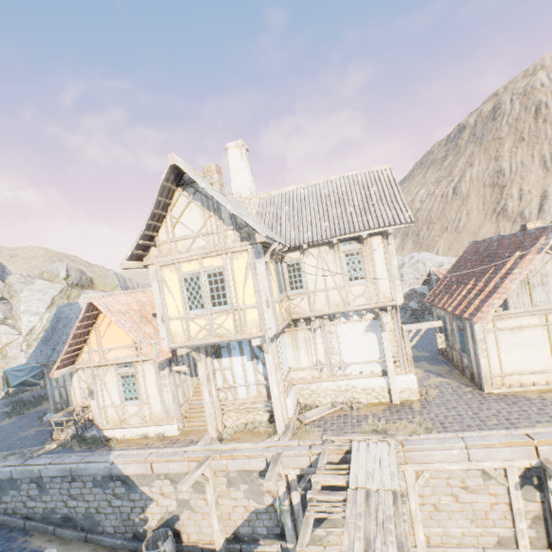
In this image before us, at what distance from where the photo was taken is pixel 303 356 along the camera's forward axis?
13354 millimetres

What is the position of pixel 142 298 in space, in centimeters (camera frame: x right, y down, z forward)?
(-642, 110, 1468)

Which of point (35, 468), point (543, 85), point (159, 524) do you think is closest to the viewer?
point (159, 524)

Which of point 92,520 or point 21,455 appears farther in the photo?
point 21,455

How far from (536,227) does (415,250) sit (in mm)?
52853

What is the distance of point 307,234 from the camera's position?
41.1 ft

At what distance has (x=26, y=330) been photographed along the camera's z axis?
33842 millimetres

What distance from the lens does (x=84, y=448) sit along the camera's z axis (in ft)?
42.4

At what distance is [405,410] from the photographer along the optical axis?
11.4m

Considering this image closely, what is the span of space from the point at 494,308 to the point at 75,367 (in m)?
17.2

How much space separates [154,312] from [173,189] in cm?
677

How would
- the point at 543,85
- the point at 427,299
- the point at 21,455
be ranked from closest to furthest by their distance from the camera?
1. the point at 21,455
2. the point at 427,299
3. the point at 543,85

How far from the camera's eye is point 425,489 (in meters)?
8.91

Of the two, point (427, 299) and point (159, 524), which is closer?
point (159, 524)

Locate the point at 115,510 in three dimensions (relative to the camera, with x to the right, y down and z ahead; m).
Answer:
(-6.03, 8.80, 11.28)

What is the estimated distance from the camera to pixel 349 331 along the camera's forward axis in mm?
12891

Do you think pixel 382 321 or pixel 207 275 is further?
pixel 382 321

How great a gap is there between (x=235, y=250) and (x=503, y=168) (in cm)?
6761

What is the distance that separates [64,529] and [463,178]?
77317 millimetres

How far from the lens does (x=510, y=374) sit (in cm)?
1145

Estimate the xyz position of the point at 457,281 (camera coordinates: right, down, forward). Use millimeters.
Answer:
(9334, 298, 15381)

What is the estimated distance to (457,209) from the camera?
195 ft

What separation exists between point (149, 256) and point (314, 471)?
9002 mm
